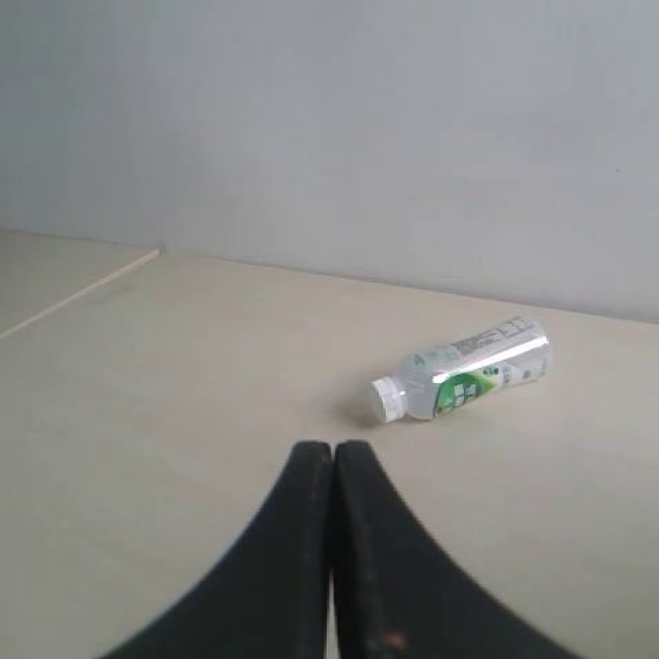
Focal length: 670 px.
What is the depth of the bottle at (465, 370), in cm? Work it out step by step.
Real span ≈ 17.8 cm
Edges: (372, 405), (547, 340)
Apparent span = √((547 - 372)² + (405 - 340)²) = 187 px
Depth = focal length × real span / apparent span = 670 × 17.8 / 187 = 63.8 cm
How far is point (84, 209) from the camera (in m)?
1.239
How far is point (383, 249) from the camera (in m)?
0.903
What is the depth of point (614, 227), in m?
0.720
